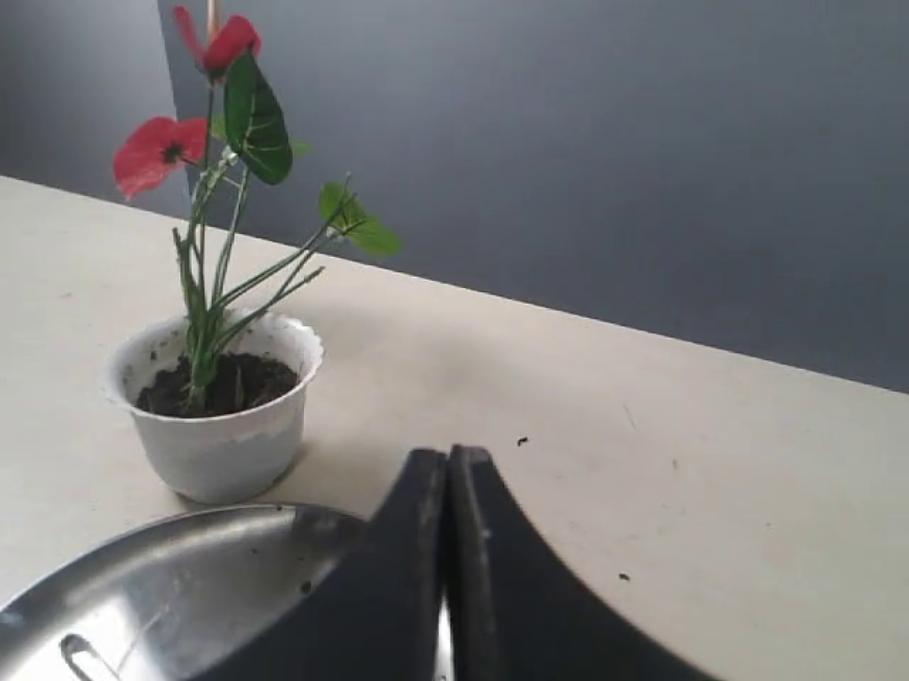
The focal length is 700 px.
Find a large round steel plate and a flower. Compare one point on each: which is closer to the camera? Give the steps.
Large round steel plate: pixel (186, 582), depth ≈ 37.2 cm
Flower: pixel (161, 149), depth ≈ 57.2 cm
Compare the depths: 37.2 < 57.2
Answer: large round steel plate
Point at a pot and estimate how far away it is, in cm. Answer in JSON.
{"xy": [220, 427], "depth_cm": 37.6}
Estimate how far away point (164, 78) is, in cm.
116.2
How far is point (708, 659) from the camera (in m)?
0.36
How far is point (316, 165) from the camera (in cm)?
104.1
